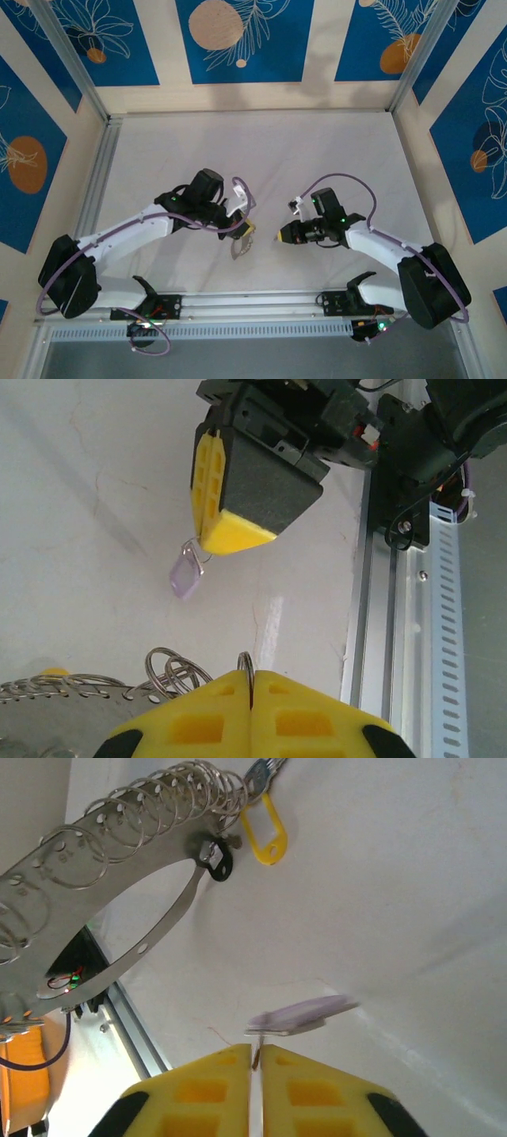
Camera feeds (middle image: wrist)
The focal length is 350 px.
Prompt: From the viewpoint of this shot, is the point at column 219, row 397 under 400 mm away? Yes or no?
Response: yes

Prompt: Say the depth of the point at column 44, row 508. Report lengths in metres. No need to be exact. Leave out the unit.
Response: 0.24

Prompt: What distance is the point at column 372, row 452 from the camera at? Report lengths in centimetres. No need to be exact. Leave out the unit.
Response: 17

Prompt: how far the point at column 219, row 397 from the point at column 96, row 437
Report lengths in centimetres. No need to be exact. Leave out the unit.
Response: 13

